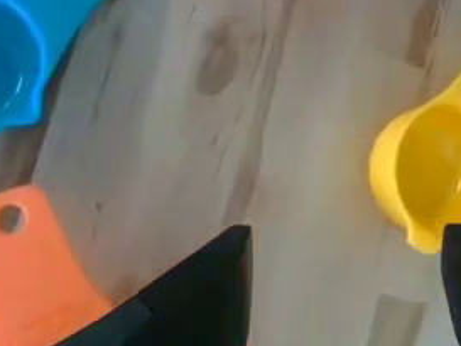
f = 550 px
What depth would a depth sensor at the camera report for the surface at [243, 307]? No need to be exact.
Approximately 10 cm.
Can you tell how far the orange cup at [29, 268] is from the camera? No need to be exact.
21 cm or so.
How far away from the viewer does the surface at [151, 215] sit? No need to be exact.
Maybe 27 cm.
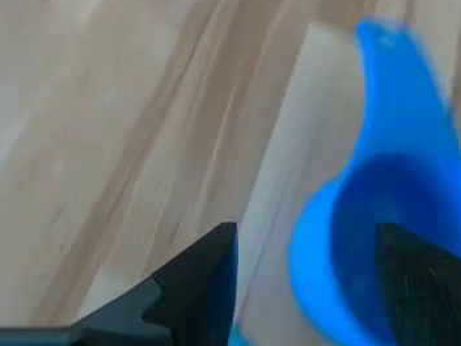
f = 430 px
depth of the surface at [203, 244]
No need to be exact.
Somewhere near 9 cm.
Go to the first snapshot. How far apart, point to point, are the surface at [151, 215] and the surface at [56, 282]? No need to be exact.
I'd say 7 cm.
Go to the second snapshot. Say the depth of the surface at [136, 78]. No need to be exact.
18 cm or so.
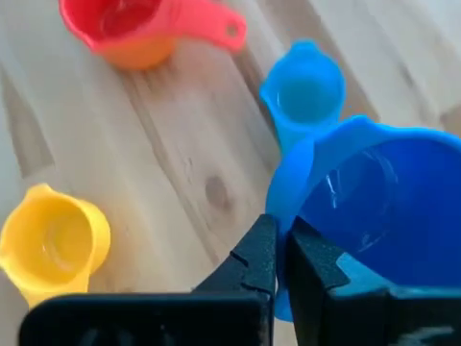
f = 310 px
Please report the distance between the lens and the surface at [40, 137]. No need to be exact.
Its depth is about 29 cm.
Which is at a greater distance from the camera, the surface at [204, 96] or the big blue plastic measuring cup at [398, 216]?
The surface at [204, 96], I'd say.
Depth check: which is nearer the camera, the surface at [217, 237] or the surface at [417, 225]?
That's the surface at [417, 225].
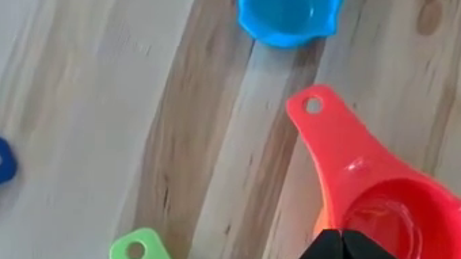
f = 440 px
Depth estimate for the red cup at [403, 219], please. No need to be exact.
About 25 cm.
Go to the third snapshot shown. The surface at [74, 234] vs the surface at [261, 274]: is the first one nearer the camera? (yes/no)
No
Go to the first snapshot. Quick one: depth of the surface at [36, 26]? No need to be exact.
About 23 cm.
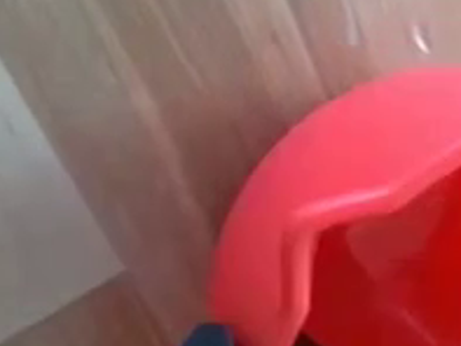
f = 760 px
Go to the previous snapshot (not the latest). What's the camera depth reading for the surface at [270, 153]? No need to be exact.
Estimated at 28 cm.
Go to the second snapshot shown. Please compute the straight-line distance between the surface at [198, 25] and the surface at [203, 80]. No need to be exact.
The distance is about 3 cm.
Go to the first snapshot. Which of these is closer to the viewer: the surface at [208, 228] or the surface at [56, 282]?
I'd say the surface at [56, 282].
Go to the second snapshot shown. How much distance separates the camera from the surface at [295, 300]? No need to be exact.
17 cm or so.
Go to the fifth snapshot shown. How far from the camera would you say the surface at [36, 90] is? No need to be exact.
It's about 12 cm away.
